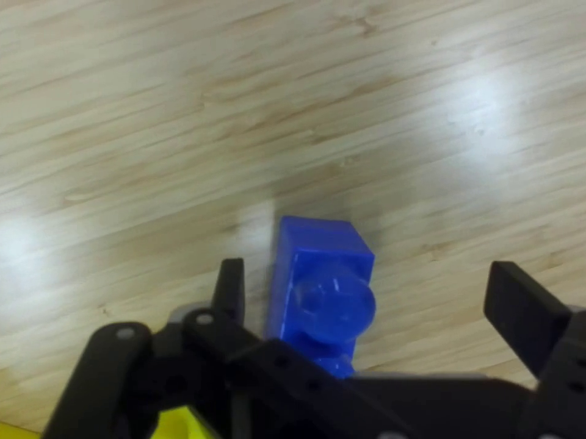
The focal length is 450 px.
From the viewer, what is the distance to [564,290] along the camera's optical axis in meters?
0.231

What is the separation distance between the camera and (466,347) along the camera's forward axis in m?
0.235

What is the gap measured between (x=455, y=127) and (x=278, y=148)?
7.8 centimetres

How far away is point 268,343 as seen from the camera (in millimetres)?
96

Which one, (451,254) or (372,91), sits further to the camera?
(451,254)

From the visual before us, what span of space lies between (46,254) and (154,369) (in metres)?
0.116

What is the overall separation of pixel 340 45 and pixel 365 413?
5.80 inches

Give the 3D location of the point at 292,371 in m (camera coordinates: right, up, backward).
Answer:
(0.000, -0.030, -0.088)

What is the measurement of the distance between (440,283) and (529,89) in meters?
0.095

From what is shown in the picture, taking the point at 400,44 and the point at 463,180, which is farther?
the point at 463,180

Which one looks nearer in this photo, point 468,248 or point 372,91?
point 372,91

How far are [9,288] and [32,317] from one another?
17mm

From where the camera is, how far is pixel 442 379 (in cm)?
9.6

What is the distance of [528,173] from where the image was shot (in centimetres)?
20.8

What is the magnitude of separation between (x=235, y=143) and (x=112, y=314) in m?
0.099

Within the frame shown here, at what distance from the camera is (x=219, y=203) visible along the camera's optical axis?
0.196 metres

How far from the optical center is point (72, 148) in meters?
0.180

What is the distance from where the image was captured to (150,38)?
17.1 centimetres

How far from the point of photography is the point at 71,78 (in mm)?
172

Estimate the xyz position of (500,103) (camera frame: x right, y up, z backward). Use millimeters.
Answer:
(90, 51, -197)

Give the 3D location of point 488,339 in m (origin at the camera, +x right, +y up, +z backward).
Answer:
(0.102, -0.063, -0.236)
